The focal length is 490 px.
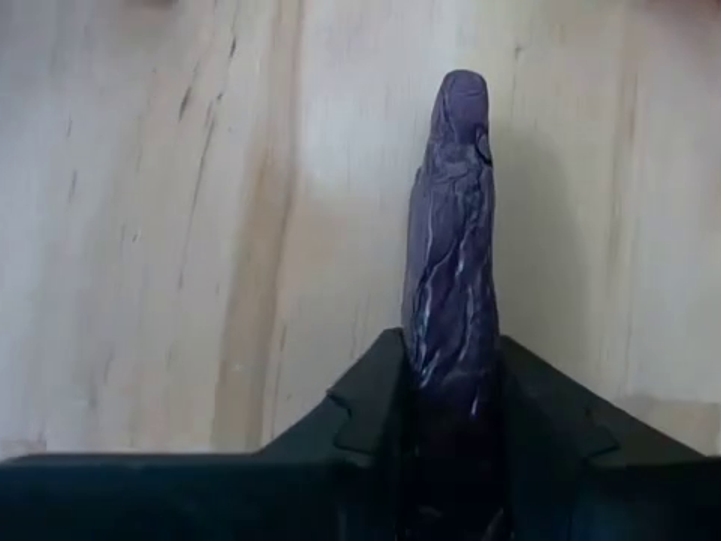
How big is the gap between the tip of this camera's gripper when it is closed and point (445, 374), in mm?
28

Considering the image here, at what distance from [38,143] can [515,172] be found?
0.089 m

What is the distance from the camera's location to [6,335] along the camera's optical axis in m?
0.091

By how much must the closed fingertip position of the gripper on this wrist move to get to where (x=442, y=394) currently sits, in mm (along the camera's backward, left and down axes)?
(27, 7, 1)

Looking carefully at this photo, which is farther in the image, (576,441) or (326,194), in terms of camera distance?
(326,194)

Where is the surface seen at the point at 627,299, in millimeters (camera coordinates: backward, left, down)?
(-97, -56, 6)

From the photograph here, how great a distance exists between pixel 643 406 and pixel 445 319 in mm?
53

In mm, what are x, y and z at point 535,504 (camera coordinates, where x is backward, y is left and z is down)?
(-74, -28, 37)

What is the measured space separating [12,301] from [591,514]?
0.324 ft

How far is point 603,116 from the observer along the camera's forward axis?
0.319ft

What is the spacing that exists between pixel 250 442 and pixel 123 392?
2.4 centimetres

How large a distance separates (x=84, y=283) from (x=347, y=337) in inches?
1.89

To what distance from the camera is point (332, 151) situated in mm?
94

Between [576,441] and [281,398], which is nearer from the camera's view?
[576,441]

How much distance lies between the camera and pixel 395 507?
7.9 cm

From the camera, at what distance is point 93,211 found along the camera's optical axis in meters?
0.092

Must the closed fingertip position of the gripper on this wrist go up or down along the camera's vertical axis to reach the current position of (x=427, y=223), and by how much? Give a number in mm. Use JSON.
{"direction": "up", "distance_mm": 28}

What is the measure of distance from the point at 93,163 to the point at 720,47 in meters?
0.130

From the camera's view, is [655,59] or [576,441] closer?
[576,441]

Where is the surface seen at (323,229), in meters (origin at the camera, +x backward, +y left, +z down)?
(-0.094, 0.007, -0.008)

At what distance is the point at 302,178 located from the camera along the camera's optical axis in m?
0.094

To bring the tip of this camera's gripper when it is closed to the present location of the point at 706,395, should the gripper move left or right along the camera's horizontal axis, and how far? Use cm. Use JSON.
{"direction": "right", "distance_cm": 5.4}

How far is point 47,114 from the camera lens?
92mm

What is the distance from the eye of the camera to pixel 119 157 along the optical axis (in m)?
0.093

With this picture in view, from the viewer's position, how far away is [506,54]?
0.096 meters
